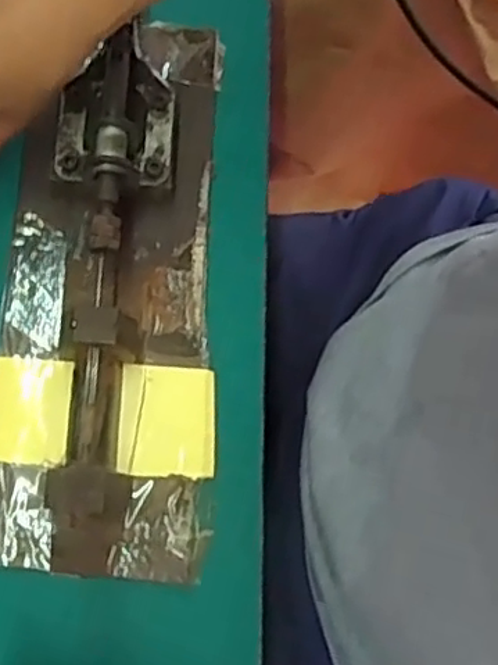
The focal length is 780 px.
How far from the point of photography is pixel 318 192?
1.025m

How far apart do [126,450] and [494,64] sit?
45.1 centimetres

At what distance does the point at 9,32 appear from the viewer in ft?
0.989

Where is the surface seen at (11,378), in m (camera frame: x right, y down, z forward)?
(-0.114, 0.022, 0.362)

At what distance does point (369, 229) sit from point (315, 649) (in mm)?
286

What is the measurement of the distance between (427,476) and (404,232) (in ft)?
0.804

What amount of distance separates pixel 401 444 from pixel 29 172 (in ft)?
0.781

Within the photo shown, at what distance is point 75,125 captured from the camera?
37.2 centimetres

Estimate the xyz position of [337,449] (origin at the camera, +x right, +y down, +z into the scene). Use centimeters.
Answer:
(4.9, 6.7, 47.3)

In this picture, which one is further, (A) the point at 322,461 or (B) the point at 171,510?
(A) the point at 322,461

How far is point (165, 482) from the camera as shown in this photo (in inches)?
14.39

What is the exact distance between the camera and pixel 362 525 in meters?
0.429

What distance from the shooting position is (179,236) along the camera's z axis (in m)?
0.392

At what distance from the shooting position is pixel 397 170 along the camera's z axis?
3.165ft

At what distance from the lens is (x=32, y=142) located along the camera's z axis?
1.277 feet

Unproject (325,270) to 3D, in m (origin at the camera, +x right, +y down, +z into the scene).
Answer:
(0.050, -0.045, 0.567)

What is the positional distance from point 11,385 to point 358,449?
0.204m

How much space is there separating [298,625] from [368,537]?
0.383 feet

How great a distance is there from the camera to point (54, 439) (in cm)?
35.9
